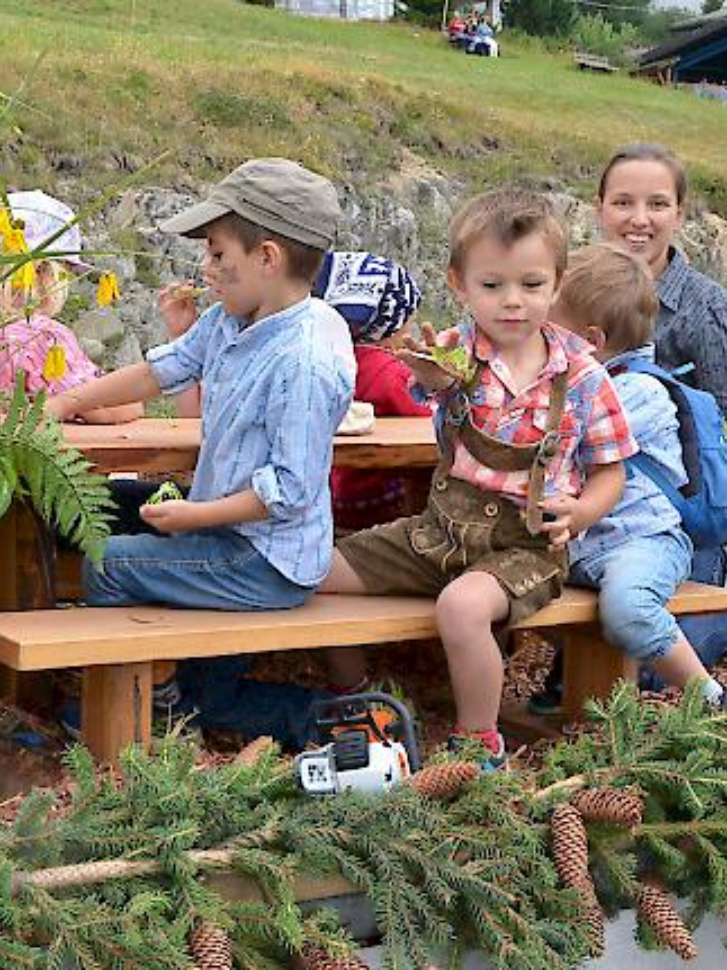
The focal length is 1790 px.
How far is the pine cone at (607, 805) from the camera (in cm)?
312.5
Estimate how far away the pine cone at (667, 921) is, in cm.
305.3
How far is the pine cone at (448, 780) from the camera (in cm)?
304.3
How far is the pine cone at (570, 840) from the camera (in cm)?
303.3
